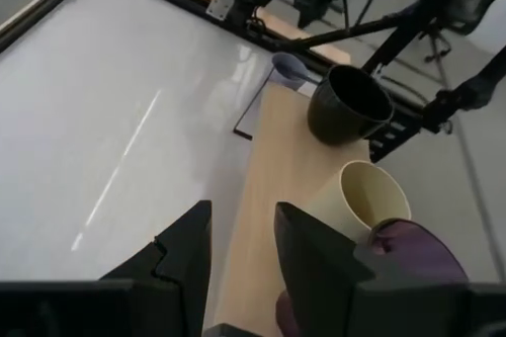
### Are both of these false from the camera's view: 'the beige cup is right of the gripper' and 'the gripper is left of the beige cup'?
no

### Say the beige cup is blown rightward. Does it drift toward the middle or the edge of the image?
the edge

### If the black mug slid straight toward the gripper, which way would it move across this image, right or left?
left

### If the right half of the photo were blacked out, could you still see the black mug?
no

### With image rows numbered from the top starting at zero, is the row number of the black mug larger than that of the beige cup?
no

